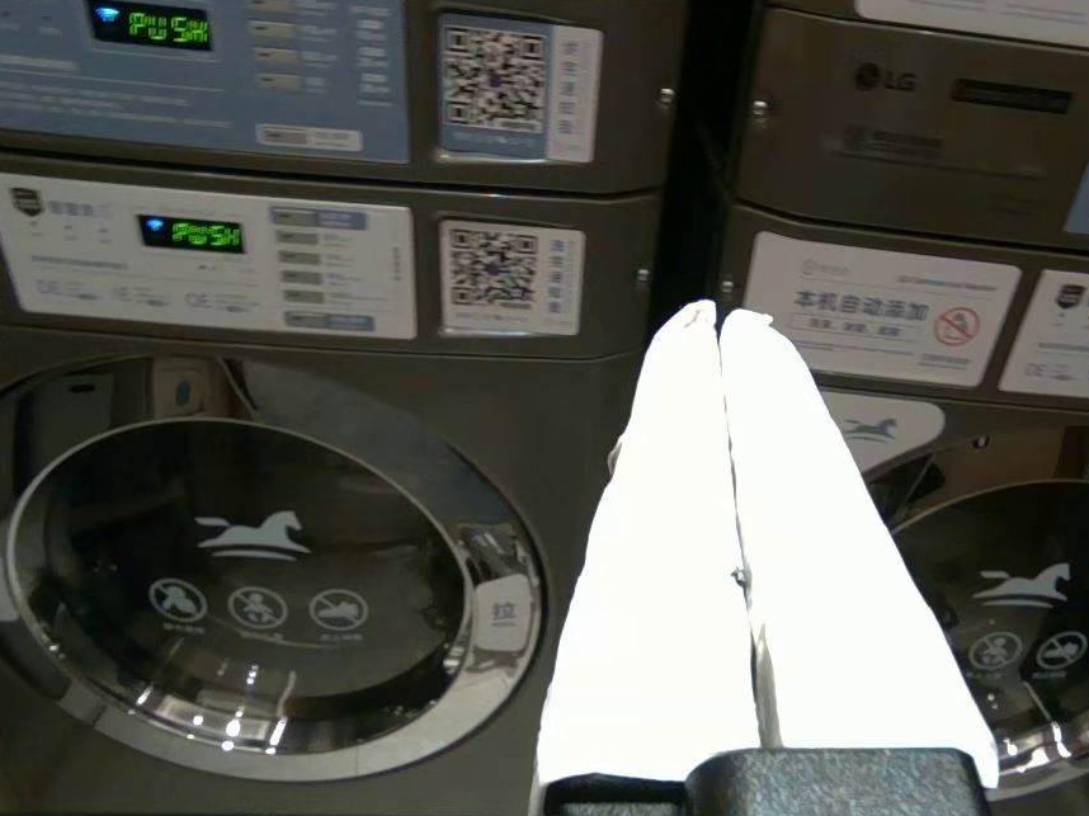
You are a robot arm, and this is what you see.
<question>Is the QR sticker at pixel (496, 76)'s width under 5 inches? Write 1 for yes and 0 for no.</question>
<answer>1</answer>
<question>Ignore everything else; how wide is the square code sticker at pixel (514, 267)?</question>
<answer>~4.0 inches</answer>
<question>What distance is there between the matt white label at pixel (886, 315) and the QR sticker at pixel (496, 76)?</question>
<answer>~12.9 inches</answer>
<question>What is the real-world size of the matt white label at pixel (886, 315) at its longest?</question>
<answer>~7.7 inches</answer>
